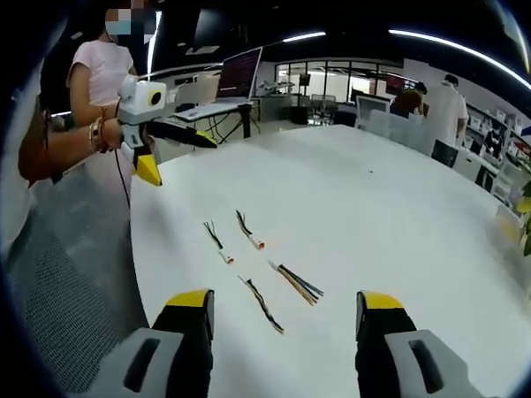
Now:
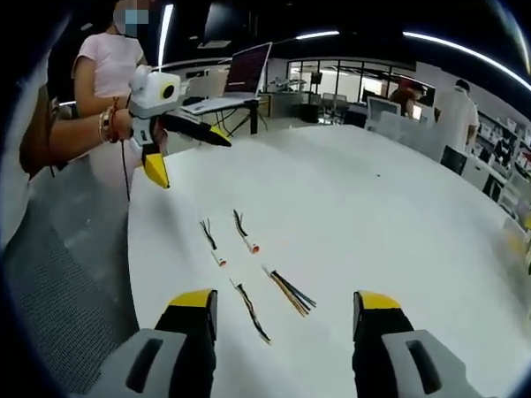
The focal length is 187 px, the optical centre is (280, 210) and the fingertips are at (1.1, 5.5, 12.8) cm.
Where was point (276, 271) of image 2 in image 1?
[283, 265]
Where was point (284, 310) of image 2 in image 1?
[293, 301]
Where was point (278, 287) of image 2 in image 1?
[286, 280]
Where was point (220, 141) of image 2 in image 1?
[207, 143]
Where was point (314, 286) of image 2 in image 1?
[318, 277]
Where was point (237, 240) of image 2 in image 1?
[242, 238]
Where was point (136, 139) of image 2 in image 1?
[127, 143]
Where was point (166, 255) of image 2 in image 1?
[172, 257]
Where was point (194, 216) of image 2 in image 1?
[196, 218]
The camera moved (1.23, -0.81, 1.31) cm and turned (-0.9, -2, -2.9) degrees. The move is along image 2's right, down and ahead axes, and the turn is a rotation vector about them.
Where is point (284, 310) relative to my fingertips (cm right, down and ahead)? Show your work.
Match in image 1: (293, 301)
Lens distortion: too large to triangulate
Depth ~ 18.5 cm
Right of the camera ~ 0.4 cm
Down from the camera ~ 11.0 cm
From the fingertips = (right, down, depth) - fingertips = (0.4, 11.0, 18.5) - (1.1, 5.5, 12.8) = (-0.7, 5.5, 5.7) cm
Between the fingers? no
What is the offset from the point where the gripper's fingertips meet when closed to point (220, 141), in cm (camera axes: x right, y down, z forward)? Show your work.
Match in image 1: (207, 143)
Lens distortion: small
With the camera's turn undone = (207, 143) rotated by (0.9, 2, 2.9) degrees = (218, 137)
Parallax in y = 137 - 141 = -4 px, too small to triangulate
Depth ~ 28.8 cm
Right of the camera ~ -10.1 cm
Down from the camera ~ -11.7 cm
From the fingertips = (right, down, depth) - fingertips = (-10.1, -11.7, 28.8) - (1.1, 5.5, 12.8) = (-11.2, -17.2, 16.0) cm
Between the fingers? no
